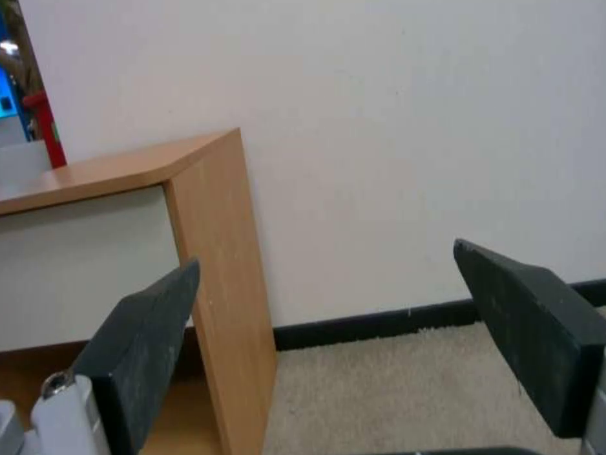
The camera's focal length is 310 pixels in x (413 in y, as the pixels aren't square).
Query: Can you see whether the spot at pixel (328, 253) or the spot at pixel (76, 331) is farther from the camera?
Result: the spot at pixel (328, 253)
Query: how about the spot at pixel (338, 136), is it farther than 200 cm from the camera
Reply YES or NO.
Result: NO
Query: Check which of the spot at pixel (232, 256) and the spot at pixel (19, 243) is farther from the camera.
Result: the spot at pixel (232, 256)
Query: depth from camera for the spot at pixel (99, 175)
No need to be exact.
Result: approximately 43 cm
